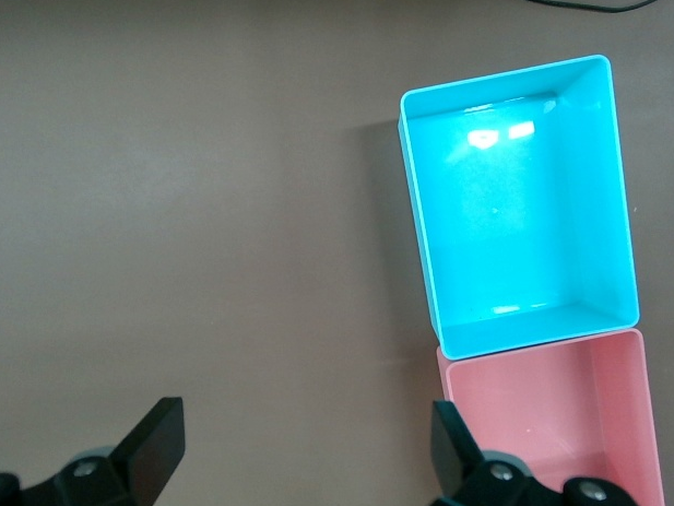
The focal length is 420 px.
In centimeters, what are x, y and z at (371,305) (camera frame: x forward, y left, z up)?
(60.4, -5.0, -7.5)

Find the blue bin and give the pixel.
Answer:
[423,234]

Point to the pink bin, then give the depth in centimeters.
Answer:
[555,412], 61.2 centimeters

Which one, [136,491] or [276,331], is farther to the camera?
[276,331]

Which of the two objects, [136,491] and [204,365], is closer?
[136,491]

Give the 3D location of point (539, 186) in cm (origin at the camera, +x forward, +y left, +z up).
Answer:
(58.5, -28.1, 9.3)

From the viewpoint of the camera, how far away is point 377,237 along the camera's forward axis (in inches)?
23.41

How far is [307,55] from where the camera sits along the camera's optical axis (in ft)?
1.877

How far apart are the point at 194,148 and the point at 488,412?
566 mm

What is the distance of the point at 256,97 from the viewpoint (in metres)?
0.578

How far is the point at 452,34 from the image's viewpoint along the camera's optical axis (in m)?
0.567

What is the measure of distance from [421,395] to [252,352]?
25.3cm

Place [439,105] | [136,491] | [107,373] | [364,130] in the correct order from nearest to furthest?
[136,491], [439,105], [364,130], [107,373]

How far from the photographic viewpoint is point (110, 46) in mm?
574

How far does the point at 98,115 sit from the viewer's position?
583 millimetres

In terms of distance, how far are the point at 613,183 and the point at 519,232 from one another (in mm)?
131

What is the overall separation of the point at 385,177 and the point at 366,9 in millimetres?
225

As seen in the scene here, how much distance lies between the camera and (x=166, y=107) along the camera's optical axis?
581 mm

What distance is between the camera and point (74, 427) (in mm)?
626
